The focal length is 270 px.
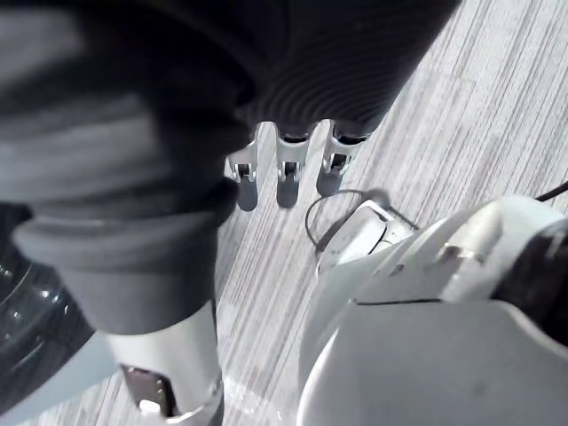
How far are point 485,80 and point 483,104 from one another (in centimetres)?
4.5

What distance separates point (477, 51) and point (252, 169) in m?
0.589

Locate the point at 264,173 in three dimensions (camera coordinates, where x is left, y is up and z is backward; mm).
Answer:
(31, 119, -638)

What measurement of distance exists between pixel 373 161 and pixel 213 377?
1.829 ft

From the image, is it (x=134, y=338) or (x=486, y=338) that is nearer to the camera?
(x=134, y=338)

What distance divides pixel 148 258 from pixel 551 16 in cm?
76.3

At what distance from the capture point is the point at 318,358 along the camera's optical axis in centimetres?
17.4

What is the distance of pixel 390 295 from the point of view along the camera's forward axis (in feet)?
0.482

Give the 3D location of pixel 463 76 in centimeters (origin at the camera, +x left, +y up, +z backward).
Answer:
(-35.5, 28.0, -50.9)

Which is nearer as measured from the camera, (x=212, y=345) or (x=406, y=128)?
(x=212, y=345)

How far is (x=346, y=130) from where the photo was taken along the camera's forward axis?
102 millimetres

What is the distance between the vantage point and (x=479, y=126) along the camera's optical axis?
50.0cm

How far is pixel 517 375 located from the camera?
0.072 meters

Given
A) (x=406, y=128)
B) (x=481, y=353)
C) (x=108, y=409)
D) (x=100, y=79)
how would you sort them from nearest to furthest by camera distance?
(x=100, y=79) → (x=481, y=353) → (x=406, y=128) → (x=108, y=409)

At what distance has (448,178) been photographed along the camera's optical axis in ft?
1.694

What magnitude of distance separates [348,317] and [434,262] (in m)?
0.065

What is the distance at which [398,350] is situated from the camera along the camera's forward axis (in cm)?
11.1

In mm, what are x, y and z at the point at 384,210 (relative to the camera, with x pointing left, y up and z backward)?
(-221, 26, -552)

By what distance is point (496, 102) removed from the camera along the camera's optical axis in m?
0.491

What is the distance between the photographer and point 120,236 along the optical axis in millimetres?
51

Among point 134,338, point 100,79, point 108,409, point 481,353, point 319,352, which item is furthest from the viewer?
point 108,409

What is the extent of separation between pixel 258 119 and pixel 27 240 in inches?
2.28

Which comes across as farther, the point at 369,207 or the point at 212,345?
the point at 369,207
